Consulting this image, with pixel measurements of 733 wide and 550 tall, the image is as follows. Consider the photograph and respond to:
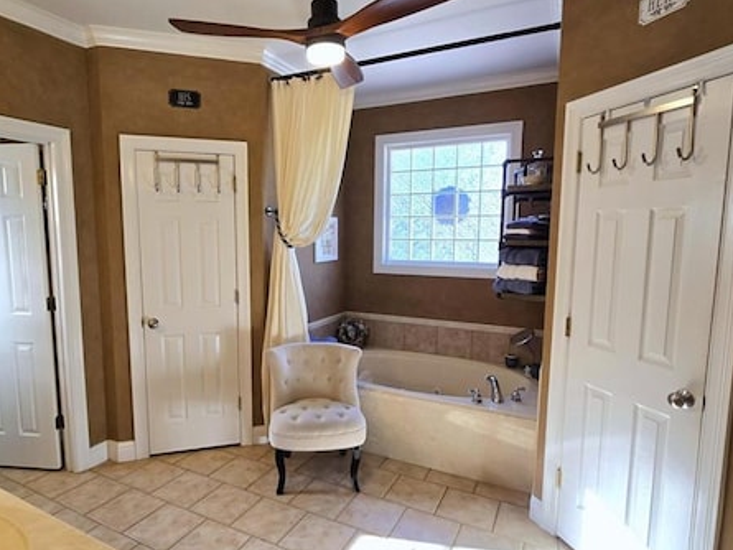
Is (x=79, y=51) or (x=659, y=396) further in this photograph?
(x=79, y=51)

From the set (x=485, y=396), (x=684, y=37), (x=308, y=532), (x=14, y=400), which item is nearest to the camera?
(x=684, y=37)

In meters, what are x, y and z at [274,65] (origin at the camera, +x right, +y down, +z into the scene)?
(-0.63, -1.43, 3.10)

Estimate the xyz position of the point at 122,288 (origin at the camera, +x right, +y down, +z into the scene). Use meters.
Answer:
(-1.55, 0.09, 2.81)

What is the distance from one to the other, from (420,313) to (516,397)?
1325 mm

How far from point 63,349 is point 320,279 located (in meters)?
2.04

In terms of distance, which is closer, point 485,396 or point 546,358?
point 546,358

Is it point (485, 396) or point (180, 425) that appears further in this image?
point (485, 396)

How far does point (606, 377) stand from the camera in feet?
6.66

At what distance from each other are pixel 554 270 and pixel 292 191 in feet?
5.59

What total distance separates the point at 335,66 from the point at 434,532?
231cm

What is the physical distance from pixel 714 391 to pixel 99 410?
3.19m

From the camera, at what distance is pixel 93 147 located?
8.90 feet

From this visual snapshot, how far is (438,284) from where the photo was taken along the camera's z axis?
162 inches

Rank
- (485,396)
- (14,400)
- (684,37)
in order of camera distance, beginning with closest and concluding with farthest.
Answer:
(684,37)
(14,400)
(485,396)

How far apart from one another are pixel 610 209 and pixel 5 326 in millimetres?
3324

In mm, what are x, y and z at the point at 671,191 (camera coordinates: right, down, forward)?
(1111, -304, 1758)

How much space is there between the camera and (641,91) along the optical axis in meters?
1.83

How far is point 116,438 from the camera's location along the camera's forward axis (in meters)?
2.89

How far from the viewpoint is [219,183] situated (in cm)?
294

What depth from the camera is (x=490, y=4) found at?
2.47 meters

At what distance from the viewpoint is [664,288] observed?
1.79 m

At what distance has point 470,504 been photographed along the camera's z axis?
8.47 feet
